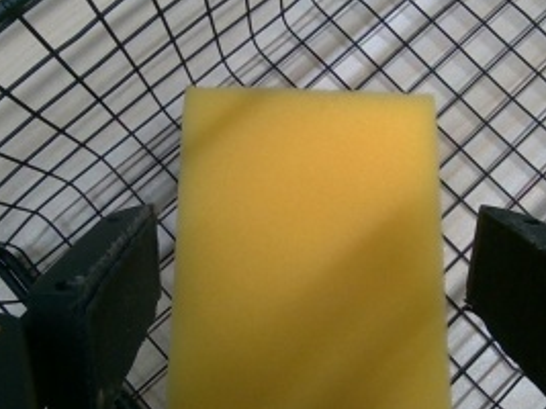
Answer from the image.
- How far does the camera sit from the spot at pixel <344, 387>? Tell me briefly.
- The depth of the spot at pixel <344, 387> is 10.1 cm.
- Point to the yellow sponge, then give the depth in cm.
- <307, 273>, 10.7 cm
